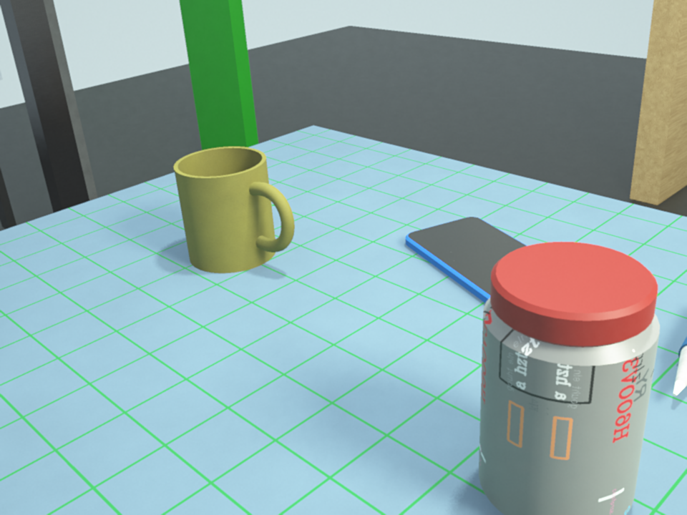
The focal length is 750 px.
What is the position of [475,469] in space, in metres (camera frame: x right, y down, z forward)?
(0.065, 0.104, 0.365)

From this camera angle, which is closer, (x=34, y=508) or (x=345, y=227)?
(x=34, y=508)

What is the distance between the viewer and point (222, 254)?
56.0 cm

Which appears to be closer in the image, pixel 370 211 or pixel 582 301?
pixel 582 301

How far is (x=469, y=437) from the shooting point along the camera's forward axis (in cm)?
38.6

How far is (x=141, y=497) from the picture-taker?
362mm

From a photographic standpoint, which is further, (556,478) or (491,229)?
(491,229)

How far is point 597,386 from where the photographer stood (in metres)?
0.282

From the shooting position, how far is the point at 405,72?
5.016 metres

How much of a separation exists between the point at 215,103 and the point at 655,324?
3.165 metres

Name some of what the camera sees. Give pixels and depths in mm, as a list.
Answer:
- jar [566,379]: 282 mm

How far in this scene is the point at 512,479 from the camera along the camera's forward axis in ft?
1.043

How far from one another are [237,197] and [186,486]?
0.772ft

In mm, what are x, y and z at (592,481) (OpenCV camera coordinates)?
(101, 91, 304)

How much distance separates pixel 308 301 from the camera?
521 mm

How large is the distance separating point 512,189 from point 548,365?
418 millimetres

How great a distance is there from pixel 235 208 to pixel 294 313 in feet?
0.311

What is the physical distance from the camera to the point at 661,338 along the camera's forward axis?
0.455 metres
